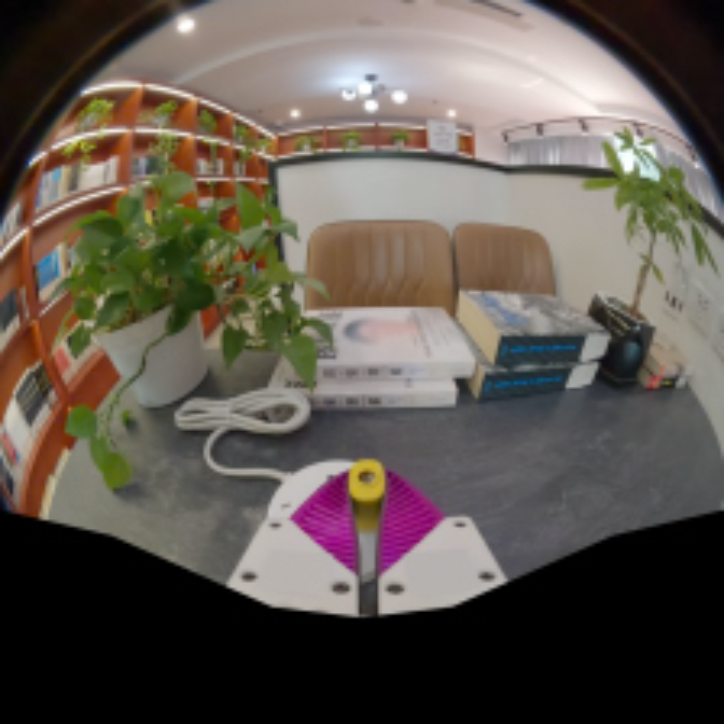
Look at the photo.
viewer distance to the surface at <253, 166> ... 116.2 inches
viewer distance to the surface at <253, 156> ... 111.5 inches
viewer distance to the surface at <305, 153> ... 143.0 inches
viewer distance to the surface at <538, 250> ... 32.3 inches
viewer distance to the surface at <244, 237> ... 9.1 inches
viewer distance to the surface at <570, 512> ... 6.8 inches
